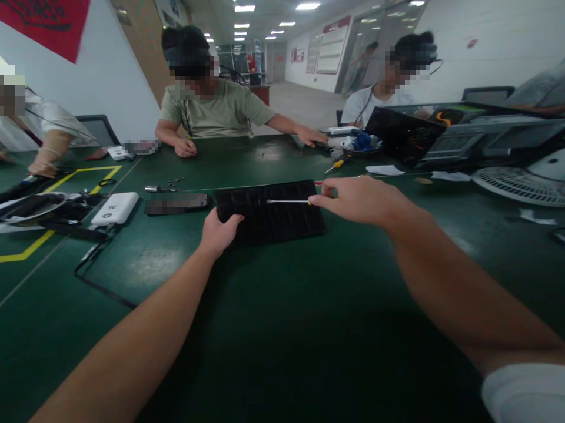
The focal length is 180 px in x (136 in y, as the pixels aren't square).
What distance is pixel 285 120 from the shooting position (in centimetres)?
92.9

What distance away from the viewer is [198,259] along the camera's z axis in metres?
0.292

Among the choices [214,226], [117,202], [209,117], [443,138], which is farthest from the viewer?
[209,117]

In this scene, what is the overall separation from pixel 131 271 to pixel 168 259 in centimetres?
7.0

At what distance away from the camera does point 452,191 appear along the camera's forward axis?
64.2 centimetres

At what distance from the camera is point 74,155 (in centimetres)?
81.2

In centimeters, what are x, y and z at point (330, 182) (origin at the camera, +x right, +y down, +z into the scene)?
(7.4, -6.1, 30.1)

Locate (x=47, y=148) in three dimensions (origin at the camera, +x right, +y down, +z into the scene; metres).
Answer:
(-1.019, -0.363, 0.668)

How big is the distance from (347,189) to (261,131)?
1038 mm

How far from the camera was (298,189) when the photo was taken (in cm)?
42.8

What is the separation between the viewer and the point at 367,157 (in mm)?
820

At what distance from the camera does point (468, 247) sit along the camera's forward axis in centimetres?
45.8

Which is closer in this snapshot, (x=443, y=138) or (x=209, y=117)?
(x=443, y=138)

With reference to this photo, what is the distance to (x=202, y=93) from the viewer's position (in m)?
0.912

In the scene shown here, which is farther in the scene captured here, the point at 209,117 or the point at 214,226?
the point at 209,117

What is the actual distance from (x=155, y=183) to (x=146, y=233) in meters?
0.292

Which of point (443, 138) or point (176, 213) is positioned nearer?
point (176, 213)

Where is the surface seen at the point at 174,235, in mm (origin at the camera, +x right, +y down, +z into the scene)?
(-261, 77, 416)

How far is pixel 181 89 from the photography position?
3.119 feet

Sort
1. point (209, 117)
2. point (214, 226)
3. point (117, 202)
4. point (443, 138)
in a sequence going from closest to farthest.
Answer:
point (214, 226), point (117, 202), point (443, 138), point (209, 117)

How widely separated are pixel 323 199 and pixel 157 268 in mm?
360

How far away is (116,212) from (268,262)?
16.85 inches

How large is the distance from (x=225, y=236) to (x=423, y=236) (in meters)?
0.282
